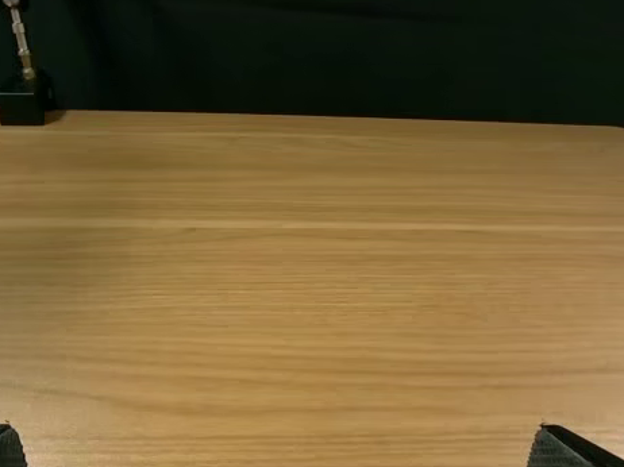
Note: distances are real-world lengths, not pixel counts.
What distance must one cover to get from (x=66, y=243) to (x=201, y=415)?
0.617 feet

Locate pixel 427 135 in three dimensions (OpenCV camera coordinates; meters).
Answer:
(0.126, -0.107, 0.592)

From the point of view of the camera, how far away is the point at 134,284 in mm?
343

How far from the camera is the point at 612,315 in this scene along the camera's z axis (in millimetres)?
361

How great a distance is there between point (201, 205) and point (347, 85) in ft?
1.119

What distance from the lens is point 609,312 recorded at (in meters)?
0.363

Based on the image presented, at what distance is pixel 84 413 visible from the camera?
0.839 ft

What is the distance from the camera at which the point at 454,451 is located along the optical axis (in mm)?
260

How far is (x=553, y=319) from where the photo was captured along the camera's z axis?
35.2 cm

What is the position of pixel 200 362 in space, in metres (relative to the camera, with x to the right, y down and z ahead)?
(-0.063, 0.074, 0.292)

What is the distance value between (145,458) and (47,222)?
0.232 metres

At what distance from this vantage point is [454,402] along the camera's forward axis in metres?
0.286

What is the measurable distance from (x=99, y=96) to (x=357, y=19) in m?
0.346

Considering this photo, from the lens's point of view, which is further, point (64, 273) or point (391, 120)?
point (391, 120)

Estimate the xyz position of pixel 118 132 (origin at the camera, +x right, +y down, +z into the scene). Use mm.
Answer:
(-201, -105, 537)

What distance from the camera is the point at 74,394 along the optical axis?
0.868 ft

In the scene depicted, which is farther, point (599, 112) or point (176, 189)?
point (599, 112)

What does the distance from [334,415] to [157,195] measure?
0.840 ft

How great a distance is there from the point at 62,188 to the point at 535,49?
1.905 ft

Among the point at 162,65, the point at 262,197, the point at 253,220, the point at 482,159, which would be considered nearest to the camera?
the point at 253,220

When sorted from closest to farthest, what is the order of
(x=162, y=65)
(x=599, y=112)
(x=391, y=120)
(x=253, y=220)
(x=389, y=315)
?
(x=389, y=315) < (x=253, y=220) < (x=391, y=120) < (x=162, y=65) < (x=599, y=112)

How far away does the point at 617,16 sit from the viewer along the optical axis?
2.194ft

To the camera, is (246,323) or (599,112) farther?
(599,112)
